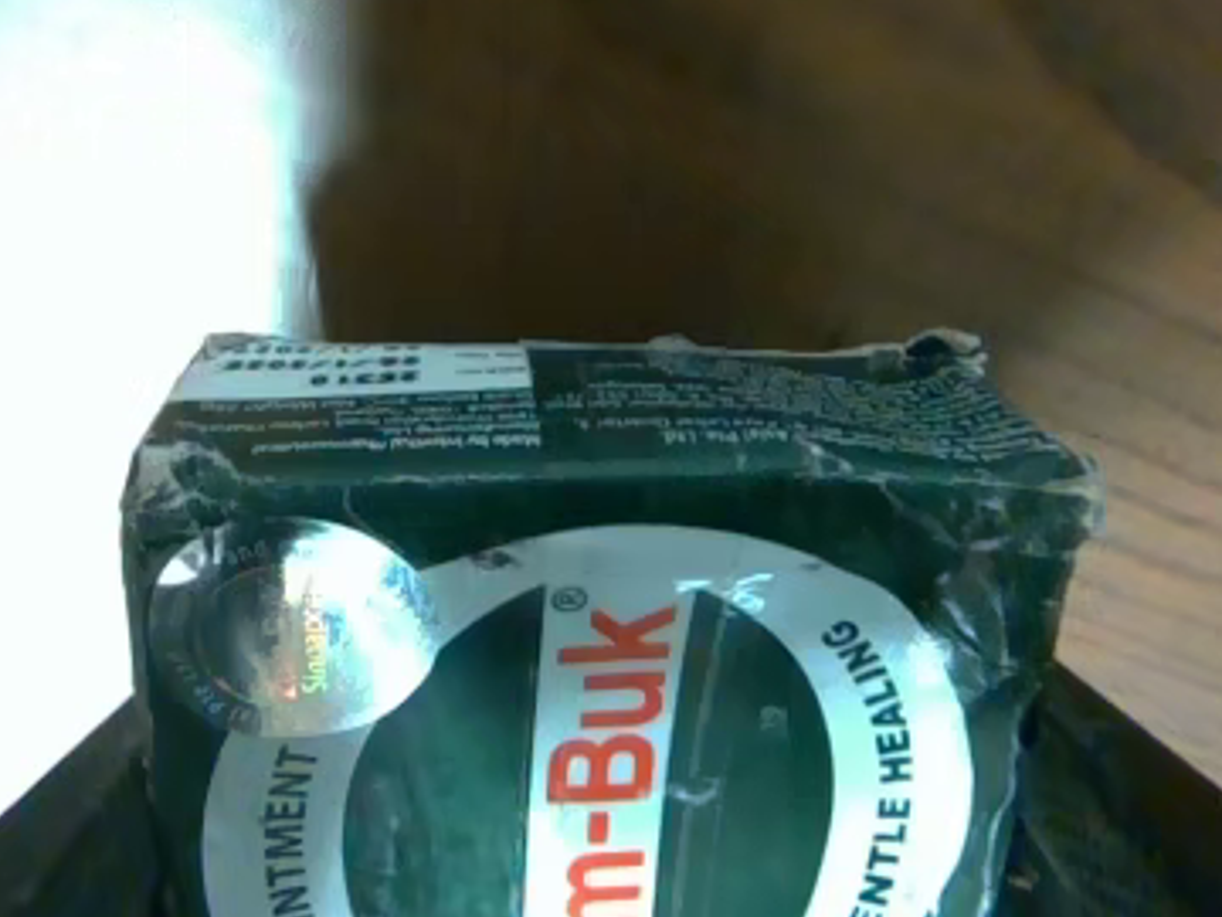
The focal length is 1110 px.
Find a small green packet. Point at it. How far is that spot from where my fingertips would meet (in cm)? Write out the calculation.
Where the fingertips would meet: pixel (551, 735), depth ~ 9.5 cm
Small green packet: pixel (599, 606), depth ~ 6.2 cm
Forward = object depth - fingertip depth = 6.2 - 9.5 = -3.3 cm
Right of the fingertips ~ 0.3 cm
Down from the fingertips ~ -1.9 cm
Distance = sqrt(forward**2 + right**2 + down**2) = sqrt((-3.3)**2 + 0.3**2 + (-1.9)**2) = 3.8 cm
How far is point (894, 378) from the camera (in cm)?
7.5
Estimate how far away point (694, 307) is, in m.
0.107
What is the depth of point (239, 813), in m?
0.063
